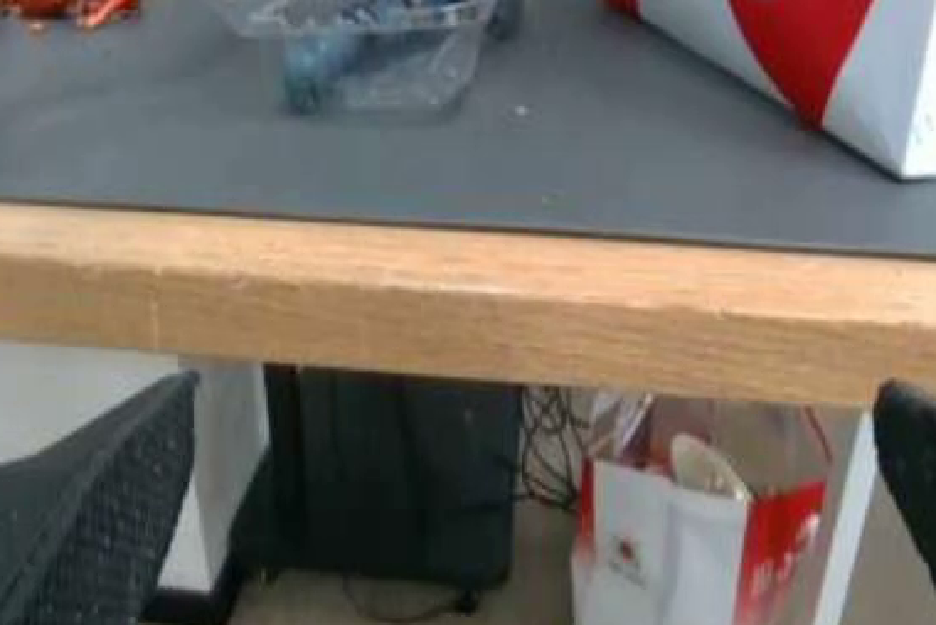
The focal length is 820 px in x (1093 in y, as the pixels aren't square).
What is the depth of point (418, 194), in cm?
27.6
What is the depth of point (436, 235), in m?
0.26
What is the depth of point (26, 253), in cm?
24.3
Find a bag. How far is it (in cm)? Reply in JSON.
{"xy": [699, 492], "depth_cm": 98.8}
